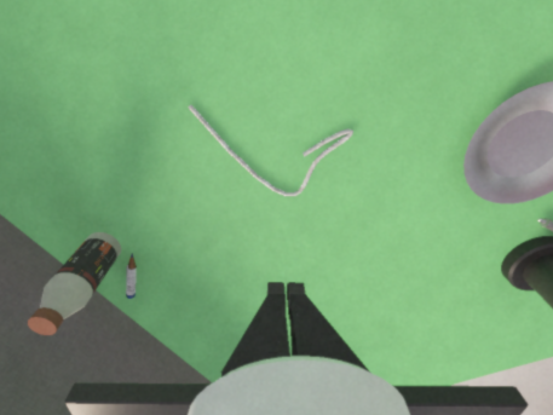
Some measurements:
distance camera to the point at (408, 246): 447 mm
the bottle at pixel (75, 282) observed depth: 352 mm
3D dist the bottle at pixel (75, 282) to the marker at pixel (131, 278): 110 mm
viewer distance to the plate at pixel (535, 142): 365 mm
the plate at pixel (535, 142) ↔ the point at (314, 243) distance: 290 mm
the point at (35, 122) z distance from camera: 347 mm
